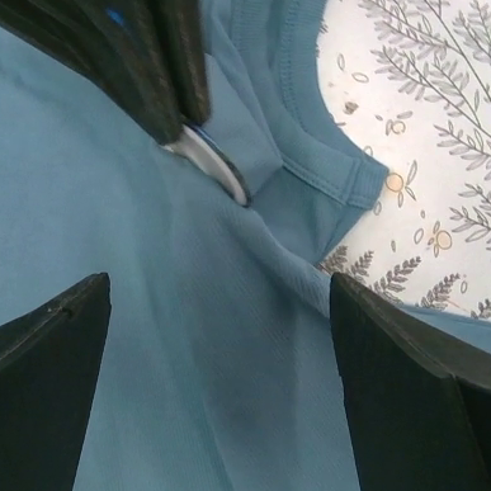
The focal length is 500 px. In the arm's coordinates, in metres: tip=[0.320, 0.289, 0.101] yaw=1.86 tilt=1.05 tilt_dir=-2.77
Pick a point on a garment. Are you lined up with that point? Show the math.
Garment: at (23, 187)
Where the gripper would land if lowered vertically: (230, 289)
Error right in the image ≈ -0.113 m
Error up in the image ≈ 0.054 m
Image right, in the arm's axes = (cos(yaw), sin(yaw)) = (cos(1.86), sin(1.86)) = (-0.285, 0.958)
Image up, in the arm's axes = (-sin(yaw), cos(yaw)) = (-0.958, -0.285)
Move = error right * image right + error up * image up = -0.113 * (-0.285, 0.958) + 0.054 * (-0.958, -0.285) = (-0.020, -0.124) m
Target = tip + move = (0.320, 0.289) + (-0.020, -0.124) = (0.300, 0.165) m
Distance to move = sqrt((-0.020)^2 + (-0.124)^2) = 0.126 m
Lined up (within 0.02 m)? 0.126 >= 0.02, so no
